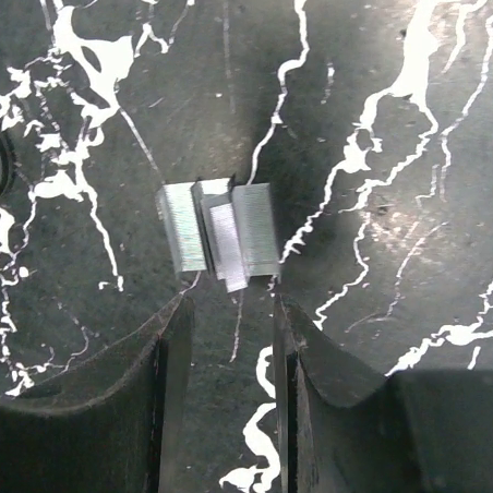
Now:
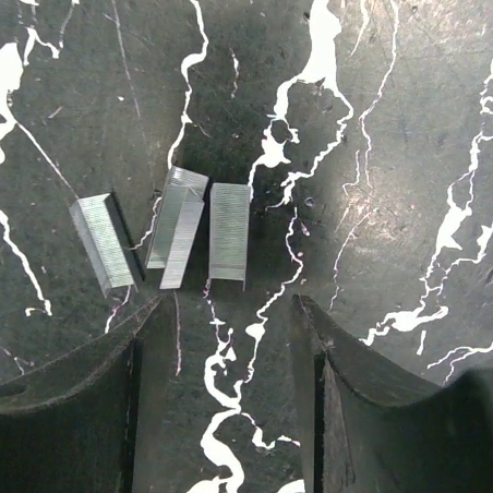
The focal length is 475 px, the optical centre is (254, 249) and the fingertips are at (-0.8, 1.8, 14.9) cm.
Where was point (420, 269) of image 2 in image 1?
[482, 286]
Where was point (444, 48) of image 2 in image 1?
out of view
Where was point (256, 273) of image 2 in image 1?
[321, 272]
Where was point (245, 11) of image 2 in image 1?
[346, 24]
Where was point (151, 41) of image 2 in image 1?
[254, 45]
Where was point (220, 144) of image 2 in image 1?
[305, 146]
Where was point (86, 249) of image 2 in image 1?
[166, 232]
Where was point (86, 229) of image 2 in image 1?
[168, 213]
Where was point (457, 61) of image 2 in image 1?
out of view
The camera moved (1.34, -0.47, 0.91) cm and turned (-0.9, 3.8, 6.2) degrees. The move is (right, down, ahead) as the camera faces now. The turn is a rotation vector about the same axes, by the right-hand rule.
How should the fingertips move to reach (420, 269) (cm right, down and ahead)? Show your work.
Same point in image 1: (482, 286)
Lens distortion: small
Corrected for the turn = (482, 286) rotated by (0.9, -3.8, -6.2) degrees = (446, 255)
Disparity in x = 446 - 420 = 26 px
Pixels from centre = 446 - 254 = 192 px
Depth = (focal length * move right - pixels from centre * move ahead) / disparity = (475 * 1.34 - 192 * 0.91) / 26 = (636.5 - 174.72) / 26 = 461.78 / 26 = 17.8 cm
Right of the camera = (x - centre x) * depth / focal length = (420 - 254) * 17.8 / 475 = 6.2 cm
Down from the camera = (y - centre y) * depth / focal length = (269 - 249) * 17.8 / 475 = 0.7 cm
Offset = (right, down, depth) - fingertips = (6.2, 0.7, 17.8) - (-0.8, 1.8, 14.9) = (7.0, -1.1, 2.9) cm
If I closed now, would that point be between the fingertips? no
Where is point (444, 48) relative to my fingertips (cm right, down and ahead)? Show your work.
Same point in image 1: out of view, so can't triangulate
Estimated depth ≈ 13.5 cm
Right of the camera = (x - centre x) * depth / focal length = (444 - 254) * 13.5 / 475 = 5.4 cm
Down from the camera = (y - centre y) * depth / focal length = (48 - 249) * 13.5 / 475 = -5.7 cm
Offset = (right, down, depth) - fingertips = (5.4, -5.7, 13.5) - (-0.8, 1.8, 14.9) = (6.2, -7.5, -1.4) cm
If I closed now, would that point be between the fingertips? no
